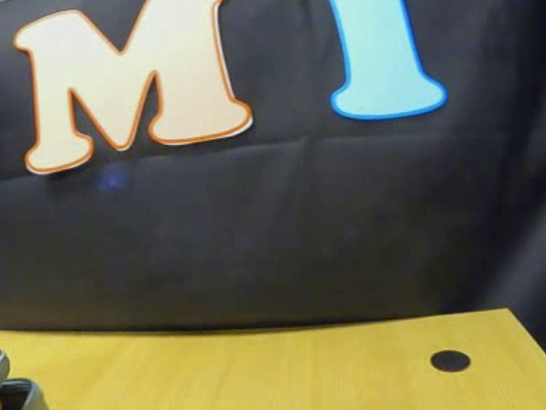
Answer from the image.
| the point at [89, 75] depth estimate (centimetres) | 63 |
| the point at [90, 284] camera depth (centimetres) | 70 |
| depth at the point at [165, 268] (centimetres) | 68 |
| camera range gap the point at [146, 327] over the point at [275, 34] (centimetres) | 10 |
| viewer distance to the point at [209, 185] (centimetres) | 65 |
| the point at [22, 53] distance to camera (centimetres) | 62 |
